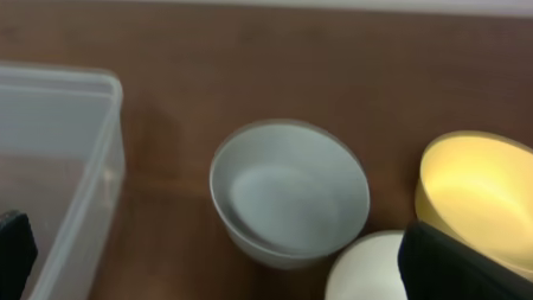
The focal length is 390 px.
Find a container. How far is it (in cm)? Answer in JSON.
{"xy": [287, 174], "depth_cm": 34.8}
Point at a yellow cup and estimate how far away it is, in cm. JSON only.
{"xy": [500, 198], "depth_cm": 32.8}
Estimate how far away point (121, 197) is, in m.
0.333
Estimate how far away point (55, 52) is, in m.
0.478
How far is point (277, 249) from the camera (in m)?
0.299
